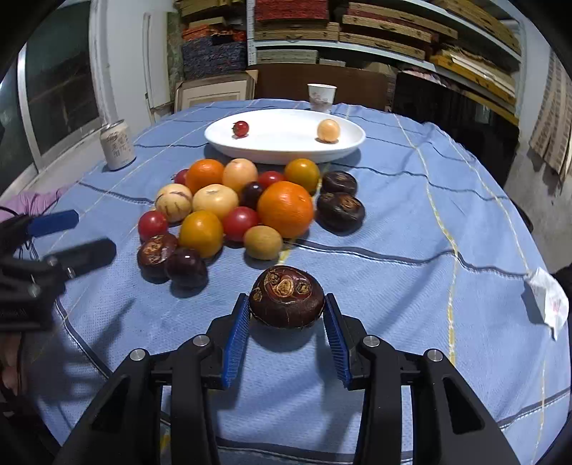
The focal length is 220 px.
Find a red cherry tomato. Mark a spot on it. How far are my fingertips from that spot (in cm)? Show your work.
Where the fingertips would meet: pixel (289, 304), depth ≈ 12.9 cm
Red cherry tomato: pixel (241, 218), depth ≈ 17.5 cm
Forward = object depth − fingertip depth = 17.5 − 12.9 = 4.6 cm
Right of the fingertips ≈ -3.8 cm
Down from the fingertips ≈ -5.7 cm
Distance = √(forward² + right² + down²) = √(4.6² + (-3.8)² + (-5.7)²) = 8.3 cm
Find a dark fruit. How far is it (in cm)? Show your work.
Position in the image: (286, 297)
Edge pixels: (253, 287), (322, 310)
Apparent span = √((322 − 253)² + (310 − 287)²) = 73 px
Real span ≈ 3.9 cm
Depth = focal length × real span / apparent span = 220 × 3.9 / 73 = 11.8 cm
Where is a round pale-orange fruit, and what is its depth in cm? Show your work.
Position in the image: (285, 207)
Edge pixels: (262, 192), (310, 223)
Apparent span = √((310 − 262)² + (223 − 192)²) = 57 px
Real span ≈ 4.6 cm
Depth = focal length × real span / apparent span = 220 × 4.6 / 57 = 17.8 cm
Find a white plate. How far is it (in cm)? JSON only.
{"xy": [281, 136], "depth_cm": 35.2}
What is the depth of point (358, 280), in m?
0.160
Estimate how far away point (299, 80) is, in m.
1.088
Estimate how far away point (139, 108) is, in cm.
104.0
